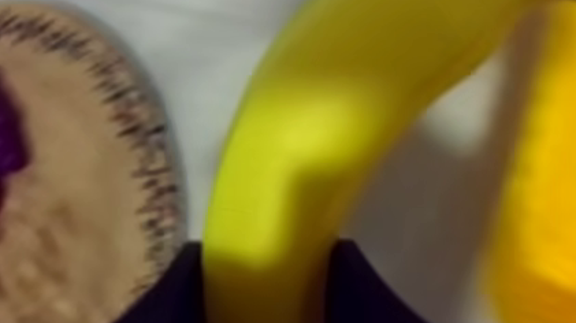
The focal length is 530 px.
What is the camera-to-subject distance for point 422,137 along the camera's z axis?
29.7cm

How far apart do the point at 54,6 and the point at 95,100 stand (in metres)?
0.075

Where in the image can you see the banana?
(361, 80)

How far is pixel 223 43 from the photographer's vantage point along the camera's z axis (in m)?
0.316

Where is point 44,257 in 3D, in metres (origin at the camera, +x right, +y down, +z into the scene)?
(-0.173, 0.069, 0.345)

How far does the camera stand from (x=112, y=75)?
1.041 ft

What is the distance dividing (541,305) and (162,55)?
0.263m

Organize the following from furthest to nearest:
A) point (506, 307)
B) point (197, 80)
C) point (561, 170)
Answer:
1. point (197, 80)
2. point (561, 170)
3. point (506, 307)

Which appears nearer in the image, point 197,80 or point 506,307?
point 506,307

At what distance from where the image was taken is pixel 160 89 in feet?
1.063

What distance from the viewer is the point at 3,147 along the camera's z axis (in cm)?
32.3

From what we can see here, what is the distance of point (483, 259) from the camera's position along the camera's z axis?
29.3 cm

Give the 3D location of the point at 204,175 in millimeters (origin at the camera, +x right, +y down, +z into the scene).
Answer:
(-51, 9, 321)

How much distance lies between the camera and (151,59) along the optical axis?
0.324 metres

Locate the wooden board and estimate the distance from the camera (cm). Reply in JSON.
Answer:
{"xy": [74, 242], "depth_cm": 33.8}

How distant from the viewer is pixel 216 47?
1.038 feet

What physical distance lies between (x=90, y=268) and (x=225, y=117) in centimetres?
13.7

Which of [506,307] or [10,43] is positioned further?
[10,43]

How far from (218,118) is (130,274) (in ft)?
0.374
